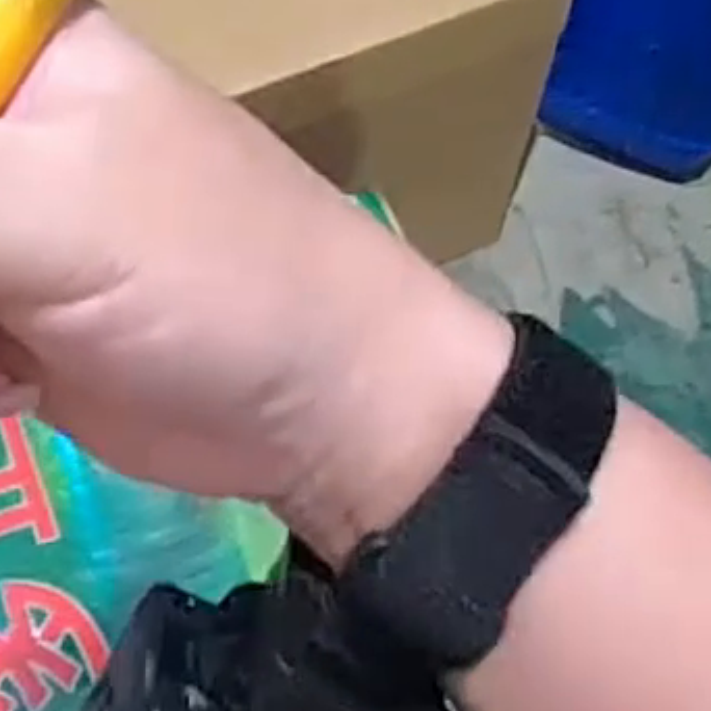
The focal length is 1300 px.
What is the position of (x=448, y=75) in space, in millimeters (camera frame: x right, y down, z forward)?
(47, -144, 666)

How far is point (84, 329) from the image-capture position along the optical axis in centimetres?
17.3

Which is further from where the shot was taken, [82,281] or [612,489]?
[612,489]

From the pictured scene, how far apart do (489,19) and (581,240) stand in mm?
266

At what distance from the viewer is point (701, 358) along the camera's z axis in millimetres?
857

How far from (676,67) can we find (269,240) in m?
0.686

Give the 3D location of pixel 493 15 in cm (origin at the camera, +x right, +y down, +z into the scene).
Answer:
(6.8, -16.7, 63.4)

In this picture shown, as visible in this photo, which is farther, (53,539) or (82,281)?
(53,539)

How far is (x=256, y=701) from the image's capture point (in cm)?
21.6

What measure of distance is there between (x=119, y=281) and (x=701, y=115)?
72.2 cm

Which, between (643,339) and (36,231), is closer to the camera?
(36,231)

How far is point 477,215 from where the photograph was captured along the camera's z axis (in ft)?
2.609

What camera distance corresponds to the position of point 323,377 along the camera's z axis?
0.195m

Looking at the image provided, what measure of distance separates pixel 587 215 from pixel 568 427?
0.692 metres

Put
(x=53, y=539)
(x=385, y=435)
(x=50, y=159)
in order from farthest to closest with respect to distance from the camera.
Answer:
(x=53, y=539) → (x=385, y=435) → (x=50, y=159)

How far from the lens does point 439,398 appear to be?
20.2 cm

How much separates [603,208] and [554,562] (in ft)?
2.304

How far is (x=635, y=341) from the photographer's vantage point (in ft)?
2.798

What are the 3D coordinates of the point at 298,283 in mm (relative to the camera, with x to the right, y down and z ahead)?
(-8, -10, 185)

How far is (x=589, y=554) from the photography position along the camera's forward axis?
0.209 meters

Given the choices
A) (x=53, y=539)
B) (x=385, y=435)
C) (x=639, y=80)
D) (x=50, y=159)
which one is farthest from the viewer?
(x=639, y=80)

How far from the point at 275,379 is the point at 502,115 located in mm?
563

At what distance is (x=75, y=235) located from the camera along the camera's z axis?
16.7cm
